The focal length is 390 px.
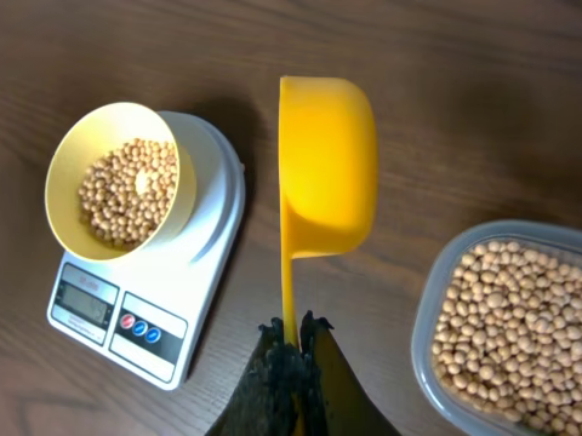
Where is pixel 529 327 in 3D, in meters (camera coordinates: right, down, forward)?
(0.135, 0.062, 0.225)

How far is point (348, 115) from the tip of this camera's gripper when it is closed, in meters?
0.070

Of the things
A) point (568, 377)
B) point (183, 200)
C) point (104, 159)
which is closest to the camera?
point (568, 377)

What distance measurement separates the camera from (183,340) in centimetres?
31.1

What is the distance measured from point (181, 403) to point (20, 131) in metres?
0.345

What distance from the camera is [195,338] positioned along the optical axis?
0.316 meters

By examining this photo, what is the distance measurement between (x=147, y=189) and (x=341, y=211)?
24.0cm

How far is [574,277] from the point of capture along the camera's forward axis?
0.228 meters

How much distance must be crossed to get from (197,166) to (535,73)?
0.870 ft

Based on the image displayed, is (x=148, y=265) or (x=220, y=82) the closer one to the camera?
(x=148, y=265)

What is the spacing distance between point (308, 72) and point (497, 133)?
0.161m

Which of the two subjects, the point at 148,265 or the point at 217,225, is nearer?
the point at 217,225

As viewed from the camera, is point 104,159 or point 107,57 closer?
point 104,159

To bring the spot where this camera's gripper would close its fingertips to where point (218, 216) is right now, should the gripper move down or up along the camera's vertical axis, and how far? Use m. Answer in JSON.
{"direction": "up", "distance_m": 0.036}

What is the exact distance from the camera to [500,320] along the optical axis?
0.744 ft

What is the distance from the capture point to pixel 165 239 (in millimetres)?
284

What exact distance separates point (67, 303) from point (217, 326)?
5.70 inches

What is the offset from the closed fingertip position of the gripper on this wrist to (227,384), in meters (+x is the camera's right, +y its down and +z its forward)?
(-0.050, 0.100, 0.221)

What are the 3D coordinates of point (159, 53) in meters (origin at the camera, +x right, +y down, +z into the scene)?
(-0.133, -0.166, 0.393)

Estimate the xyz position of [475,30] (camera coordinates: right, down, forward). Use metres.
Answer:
(0.146, -0.148, 0.310)

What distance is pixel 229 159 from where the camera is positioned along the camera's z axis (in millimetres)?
320

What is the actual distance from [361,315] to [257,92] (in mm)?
212

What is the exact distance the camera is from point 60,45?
43.6 centimetres

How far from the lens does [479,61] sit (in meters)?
0.305

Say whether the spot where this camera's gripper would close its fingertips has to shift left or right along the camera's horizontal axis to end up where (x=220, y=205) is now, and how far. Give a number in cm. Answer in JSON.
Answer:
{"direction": "left", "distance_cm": 5.3}

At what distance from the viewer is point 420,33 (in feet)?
1.057

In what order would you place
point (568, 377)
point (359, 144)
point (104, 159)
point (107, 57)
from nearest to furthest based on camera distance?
point (359, 144)
point (568, 377)
point (104, 159)
point (107, 57)
